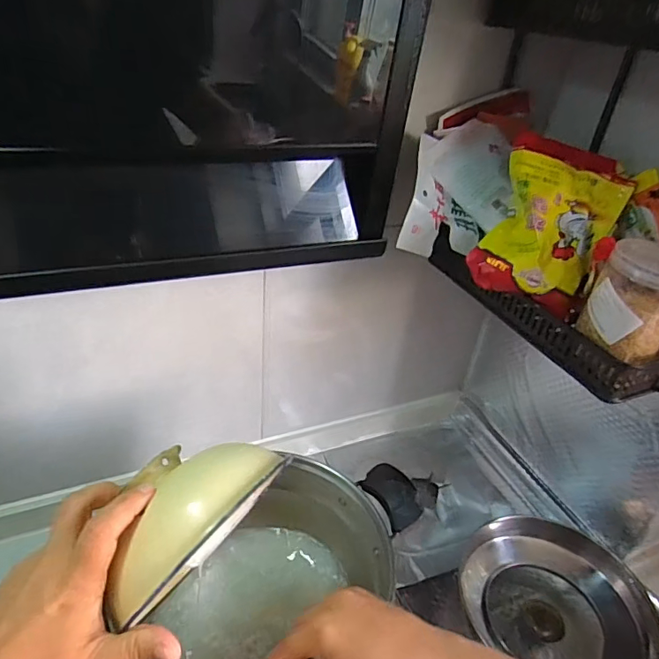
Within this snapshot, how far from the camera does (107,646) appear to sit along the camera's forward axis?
0.291 meters

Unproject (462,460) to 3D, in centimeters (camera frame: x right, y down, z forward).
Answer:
(24.8, 24.3, 90.9)

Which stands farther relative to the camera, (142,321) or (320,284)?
(320,284)

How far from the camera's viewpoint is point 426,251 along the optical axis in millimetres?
635

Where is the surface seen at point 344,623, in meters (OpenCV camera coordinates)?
(0.010, 0.196, 0.323)

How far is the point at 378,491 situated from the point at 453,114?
47.8 cm

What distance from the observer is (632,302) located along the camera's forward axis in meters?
0.488

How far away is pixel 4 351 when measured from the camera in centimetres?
58.6

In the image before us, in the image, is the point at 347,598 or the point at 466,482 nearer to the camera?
the point at 347,598

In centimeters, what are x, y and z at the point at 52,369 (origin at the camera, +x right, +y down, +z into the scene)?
(-34.4, 5.0, 61.9)

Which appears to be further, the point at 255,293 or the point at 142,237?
the point at 142,237

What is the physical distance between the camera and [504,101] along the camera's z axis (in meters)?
0.654

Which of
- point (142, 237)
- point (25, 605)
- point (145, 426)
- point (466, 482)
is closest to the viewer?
point (25, 605)

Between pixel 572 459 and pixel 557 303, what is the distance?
0.344 metres

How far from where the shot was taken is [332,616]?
12.81 inches

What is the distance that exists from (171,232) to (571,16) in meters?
0.838

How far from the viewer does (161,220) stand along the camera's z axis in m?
1.095

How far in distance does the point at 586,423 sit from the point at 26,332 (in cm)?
77.4

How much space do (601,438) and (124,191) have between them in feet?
3.374

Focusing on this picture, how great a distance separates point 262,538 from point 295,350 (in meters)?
0.301

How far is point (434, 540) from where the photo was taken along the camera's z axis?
2.505 feet

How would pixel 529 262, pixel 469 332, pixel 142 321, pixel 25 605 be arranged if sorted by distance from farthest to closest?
pixel 469 332, pixel 142 321, pixel 529 262, pixel 25 605

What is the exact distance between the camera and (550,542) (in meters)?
0.703
